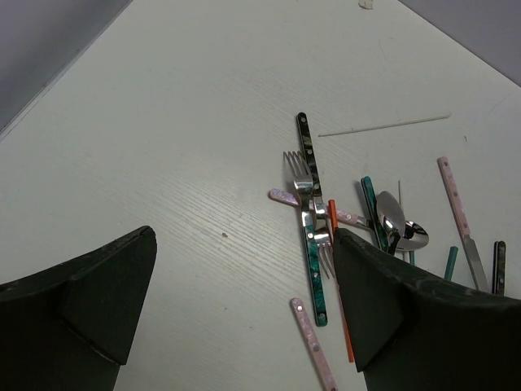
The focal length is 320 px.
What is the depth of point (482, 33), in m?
0.52
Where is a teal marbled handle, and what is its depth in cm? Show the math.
Location: (312, 248)
Opposite edges: (308, 225), (321, 325)
Size in pixels = sqrt((321 - 308)^2 + (325 - 225)^2) = 101 px
Actual size: about 11.3 cm
Distance from the camera = focal length * actual size / size in pixels = 320 * 11.3 / 101 = 35.8 cm
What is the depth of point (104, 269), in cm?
10.0
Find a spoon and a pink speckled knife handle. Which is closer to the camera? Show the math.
Spoon: pixel (391, 217), depth: about 39.7 cm
Pink speckled knife handle: pixel (457, 205), depth: about 44.7 cm
Depths: 39.7 < 44.7
Answer: spoon
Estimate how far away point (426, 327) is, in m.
0.07
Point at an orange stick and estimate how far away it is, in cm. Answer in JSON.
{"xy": [331, 209], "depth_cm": 38.6}
